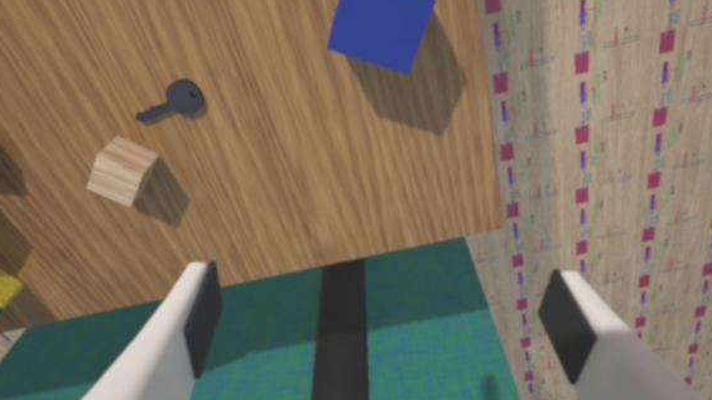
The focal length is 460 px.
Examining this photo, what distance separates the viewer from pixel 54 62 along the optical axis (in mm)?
271

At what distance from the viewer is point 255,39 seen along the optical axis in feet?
0.868

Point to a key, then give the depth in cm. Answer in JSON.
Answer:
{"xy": [176, 101], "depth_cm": 28.1}

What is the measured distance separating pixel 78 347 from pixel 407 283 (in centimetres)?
62.0

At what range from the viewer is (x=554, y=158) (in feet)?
3.553

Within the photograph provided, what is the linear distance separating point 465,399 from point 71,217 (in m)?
0.481

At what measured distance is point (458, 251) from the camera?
800 millimetres

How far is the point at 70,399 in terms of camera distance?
2.455ft

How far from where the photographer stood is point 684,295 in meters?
1.326

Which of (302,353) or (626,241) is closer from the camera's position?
(302,353)

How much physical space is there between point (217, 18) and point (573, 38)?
887mm

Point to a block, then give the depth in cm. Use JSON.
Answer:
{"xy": [380, 19], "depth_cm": 21.9}

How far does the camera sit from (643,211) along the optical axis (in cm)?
116.6

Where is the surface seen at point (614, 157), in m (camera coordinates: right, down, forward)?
(0.613, -0.102, 1.082)

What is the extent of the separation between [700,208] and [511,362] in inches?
27.65

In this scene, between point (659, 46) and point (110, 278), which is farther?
point (659, 46)

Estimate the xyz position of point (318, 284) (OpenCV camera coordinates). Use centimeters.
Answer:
(-6.7, 15.2, 82.4)

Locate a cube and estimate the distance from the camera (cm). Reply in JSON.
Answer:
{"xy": [121, 170], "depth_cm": 27.9}

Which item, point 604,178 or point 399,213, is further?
point 604,178

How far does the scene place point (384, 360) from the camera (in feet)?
2.141
